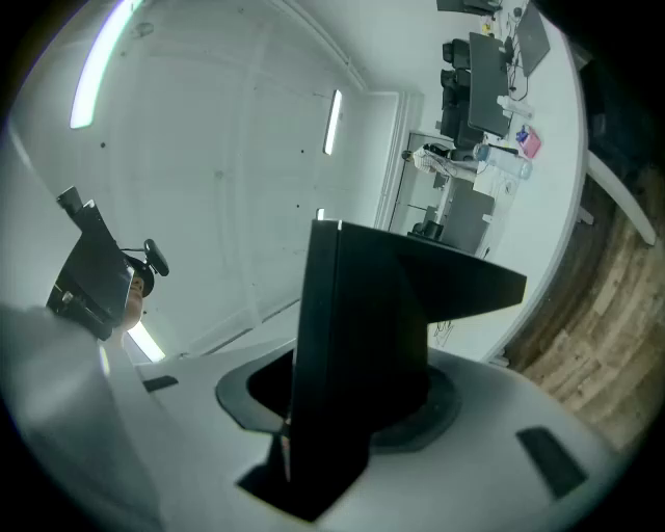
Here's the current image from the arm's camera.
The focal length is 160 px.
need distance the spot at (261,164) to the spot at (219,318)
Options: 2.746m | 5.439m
2.746m
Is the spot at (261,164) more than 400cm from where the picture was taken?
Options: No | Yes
No
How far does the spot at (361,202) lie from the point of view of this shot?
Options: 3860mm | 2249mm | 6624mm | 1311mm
3860mm
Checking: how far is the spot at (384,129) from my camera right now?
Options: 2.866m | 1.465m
2.866m
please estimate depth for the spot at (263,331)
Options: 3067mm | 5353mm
3067mm
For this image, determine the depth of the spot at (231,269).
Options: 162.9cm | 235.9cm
235.9cm
